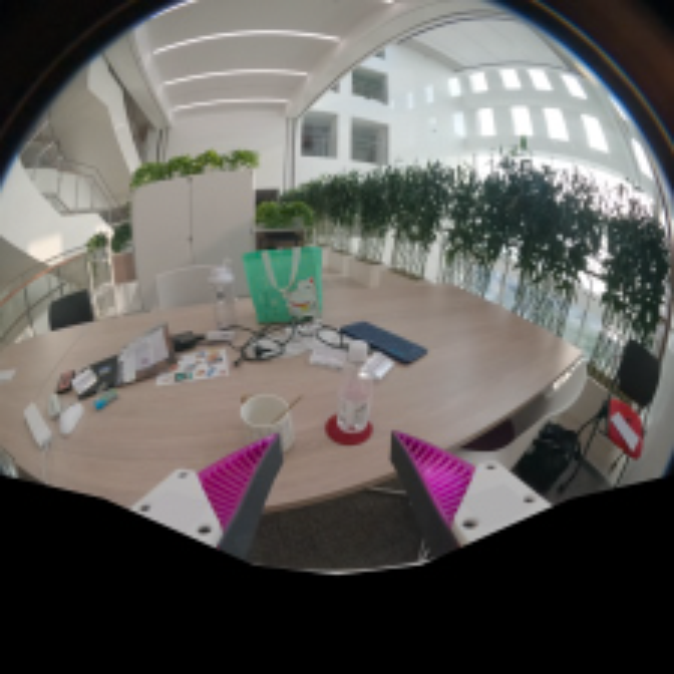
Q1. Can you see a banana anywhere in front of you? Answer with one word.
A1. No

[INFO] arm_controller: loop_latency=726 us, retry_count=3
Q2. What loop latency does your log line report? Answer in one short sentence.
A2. The loop latency is 726 us.

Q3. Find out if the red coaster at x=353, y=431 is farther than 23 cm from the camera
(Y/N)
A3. Y.

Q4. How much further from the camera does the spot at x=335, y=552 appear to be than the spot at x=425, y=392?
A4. ~24.3 cm.

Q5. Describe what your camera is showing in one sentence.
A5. A gripper with magenta-lined fingers faces a light wood table holding a cup, a bottle, a green bag, cables and other small items, in a bright indoor space with tall plants and white walls.

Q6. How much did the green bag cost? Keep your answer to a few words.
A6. I can't tell its price.

